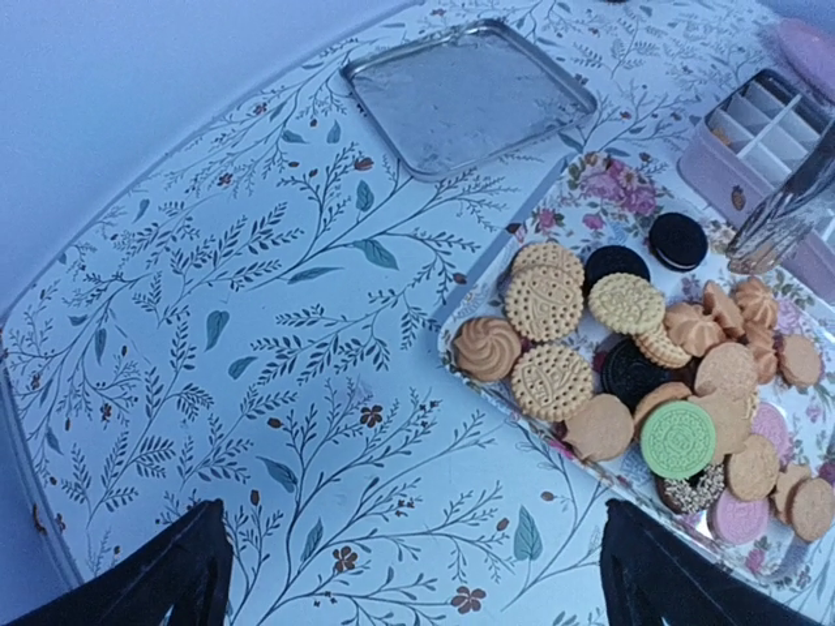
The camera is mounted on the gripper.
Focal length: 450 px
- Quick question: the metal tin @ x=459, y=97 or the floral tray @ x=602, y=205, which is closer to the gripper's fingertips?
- the floral tray
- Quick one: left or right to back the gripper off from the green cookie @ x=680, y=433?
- left
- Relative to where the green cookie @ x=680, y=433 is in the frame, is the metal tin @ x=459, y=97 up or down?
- up
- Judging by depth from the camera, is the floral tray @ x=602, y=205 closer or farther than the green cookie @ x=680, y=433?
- farther
